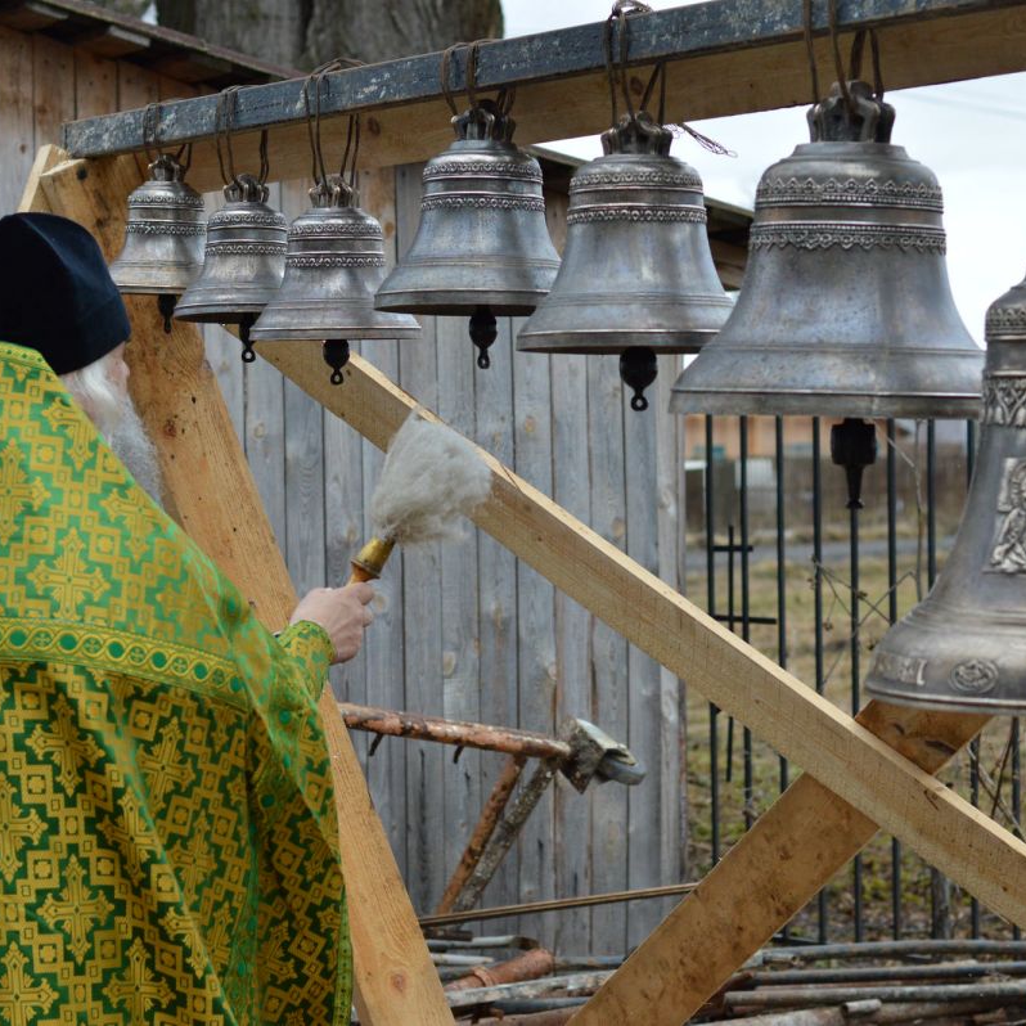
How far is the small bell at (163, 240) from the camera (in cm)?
423.4
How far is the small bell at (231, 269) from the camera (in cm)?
409.0
